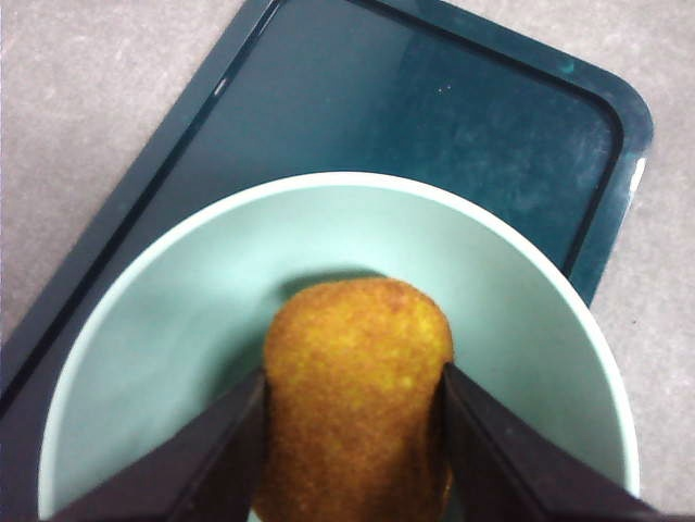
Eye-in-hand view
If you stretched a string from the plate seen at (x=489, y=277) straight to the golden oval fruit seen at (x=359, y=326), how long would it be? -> My estimate is 0.037 metres.
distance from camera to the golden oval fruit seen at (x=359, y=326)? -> That's 0.111 metres.
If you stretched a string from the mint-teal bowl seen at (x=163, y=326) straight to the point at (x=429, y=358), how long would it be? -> It comes to 0.069 metres.
